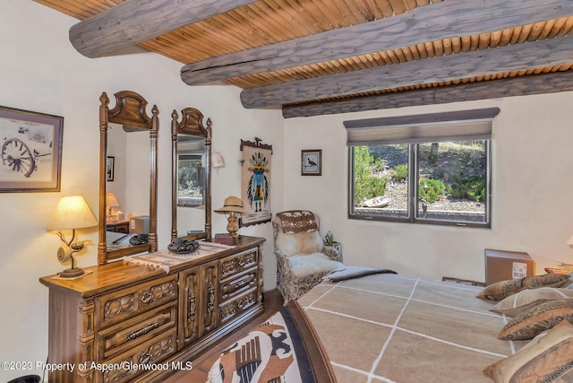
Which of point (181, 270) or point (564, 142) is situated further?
point (564, 142)

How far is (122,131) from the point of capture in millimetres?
2332

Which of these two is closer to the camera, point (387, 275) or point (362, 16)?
point (362, 16)

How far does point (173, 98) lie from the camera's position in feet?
9.07

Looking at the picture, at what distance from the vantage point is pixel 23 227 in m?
1.81

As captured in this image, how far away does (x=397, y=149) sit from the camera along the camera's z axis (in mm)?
3994

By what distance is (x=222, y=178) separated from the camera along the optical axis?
3369 mm

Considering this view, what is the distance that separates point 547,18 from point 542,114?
6.39 feet

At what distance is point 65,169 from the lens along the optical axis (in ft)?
6.59

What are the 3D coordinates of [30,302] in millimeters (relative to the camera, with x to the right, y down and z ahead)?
(-1656, 719, 1846)

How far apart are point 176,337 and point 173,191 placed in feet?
4.21

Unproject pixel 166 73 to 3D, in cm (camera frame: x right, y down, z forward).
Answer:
(-113, -111, 270)

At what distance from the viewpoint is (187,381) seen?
2.14 metres

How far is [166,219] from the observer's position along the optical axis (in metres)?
2.71

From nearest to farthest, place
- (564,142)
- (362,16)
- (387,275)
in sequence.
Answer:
1. (362,16)
2. (387,275)
3. (564,142)

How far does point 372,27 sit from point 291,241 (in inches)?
104

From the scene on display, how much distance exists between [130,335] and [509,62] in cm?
359

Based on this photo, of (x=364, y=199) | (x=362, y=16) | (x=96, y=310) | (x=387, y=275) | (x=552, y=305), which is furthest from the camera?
(x=364, y=199)

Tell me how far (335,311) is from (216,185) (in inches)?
79.8

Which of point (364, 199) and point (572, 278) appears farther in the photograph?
point (364, 199)

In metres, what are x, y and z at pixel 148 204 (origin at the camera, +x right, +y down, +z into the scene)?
(-1.23, 0.12, 2.54)

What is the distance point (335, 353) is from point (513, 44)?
2799 mm

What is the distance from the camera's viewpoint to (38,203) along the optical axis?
187cm
